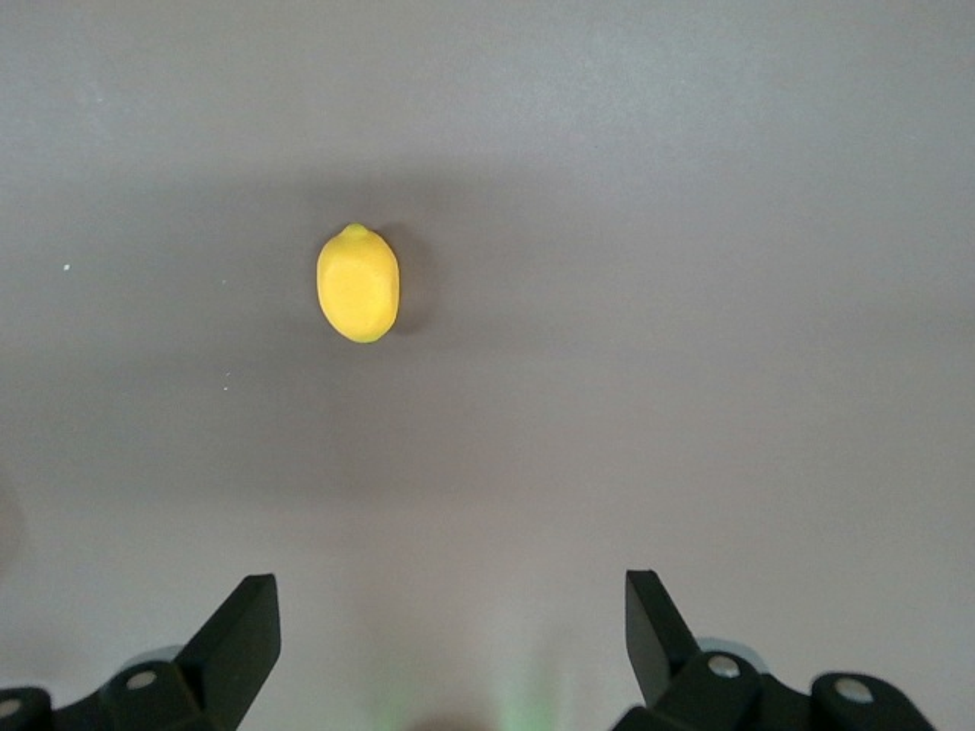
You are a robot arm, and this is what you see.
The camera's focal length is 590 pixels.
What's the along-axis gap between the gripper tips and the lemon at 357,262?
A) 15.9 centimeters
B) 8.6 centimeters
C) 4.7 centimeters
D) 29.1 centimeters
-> D
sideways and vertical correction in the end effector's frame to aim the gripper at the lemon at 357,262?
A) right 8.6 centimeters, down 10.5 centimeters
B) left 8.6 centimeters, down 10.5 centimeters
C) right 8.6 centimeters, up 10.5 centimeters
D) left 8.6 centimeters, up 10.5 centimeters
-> D
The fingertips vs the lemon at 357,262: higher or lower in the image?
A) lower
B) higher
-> A
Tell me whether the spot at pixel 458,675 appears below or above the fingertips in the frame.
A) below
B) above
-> A
